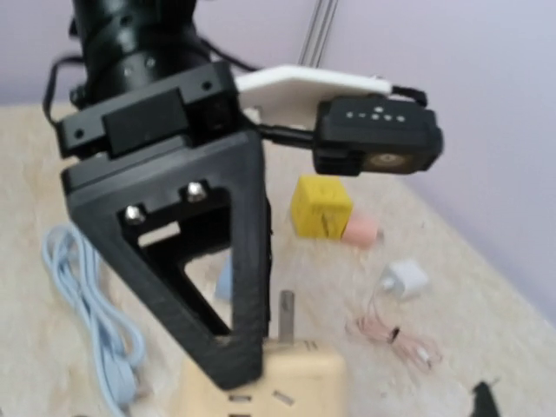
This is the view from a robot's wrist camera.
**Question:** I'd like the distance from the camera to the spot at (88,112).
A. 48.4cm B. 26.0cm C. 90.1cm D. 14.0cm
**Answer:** D.

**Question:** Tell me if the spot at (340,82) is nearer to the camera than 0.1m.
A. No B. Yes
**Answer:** A.

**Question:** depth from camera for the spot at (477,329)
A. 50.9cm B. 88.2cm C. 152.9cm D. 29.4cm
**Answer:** A.

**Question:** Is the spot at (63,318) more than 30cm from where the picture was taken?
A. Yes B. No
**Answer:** A.

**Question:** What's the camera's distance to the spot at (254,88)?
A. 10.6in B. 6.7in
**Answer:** B.

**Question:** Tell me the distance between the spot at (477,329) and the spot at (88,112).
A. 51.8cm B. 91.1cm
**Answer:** A.

